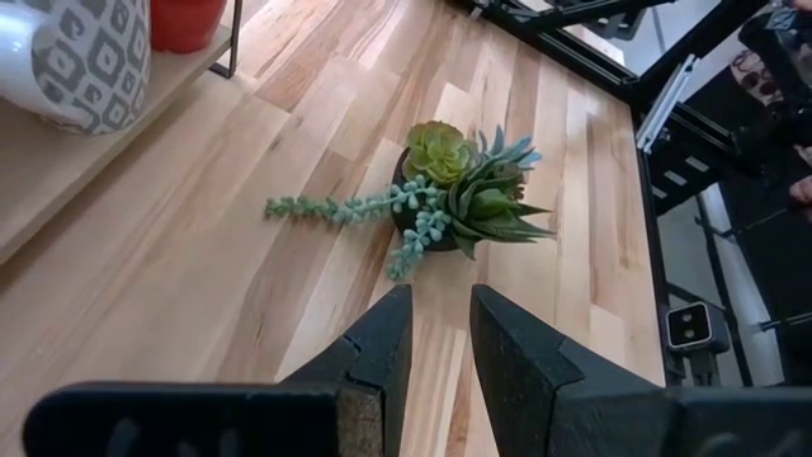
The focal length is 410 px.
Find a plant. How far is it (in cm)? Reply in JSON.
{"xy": [440, 151], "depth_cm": 33.5}
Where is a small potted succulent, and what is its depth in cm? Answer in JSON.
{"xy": [454, 207], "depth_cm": 30.4}
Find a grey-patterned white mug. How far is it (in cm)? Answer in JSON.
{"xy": [74, 42], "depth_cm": 19.4}
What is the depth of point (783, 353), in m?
2.055
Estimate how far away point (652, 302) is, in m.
0.467
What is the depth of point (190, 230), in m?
0.298
